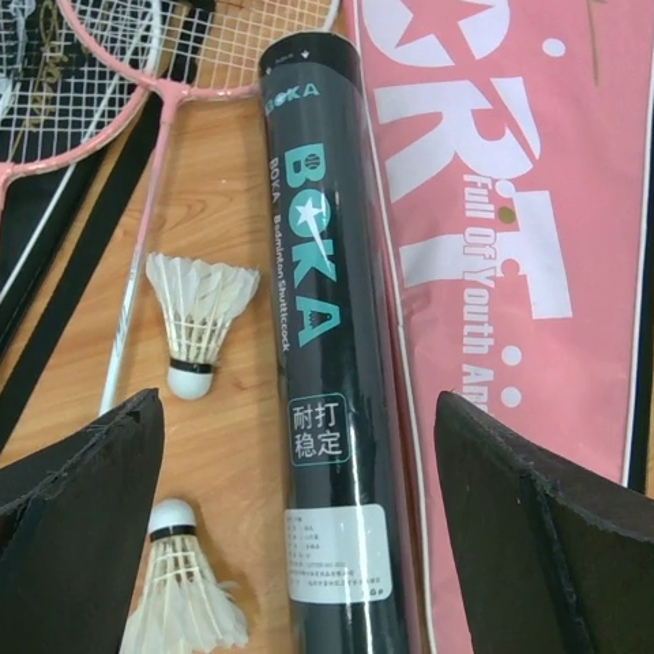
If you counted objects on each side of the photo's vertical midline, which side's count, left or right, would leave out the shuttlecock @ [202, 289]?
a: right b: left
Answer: a
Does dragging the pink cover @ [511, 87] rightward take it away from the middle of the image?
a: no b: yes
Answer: b
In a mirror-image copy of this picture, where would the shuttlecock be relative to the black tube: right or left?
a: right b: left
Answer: a
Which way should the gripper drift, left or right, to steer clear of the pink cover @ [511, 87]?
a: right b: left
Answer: b
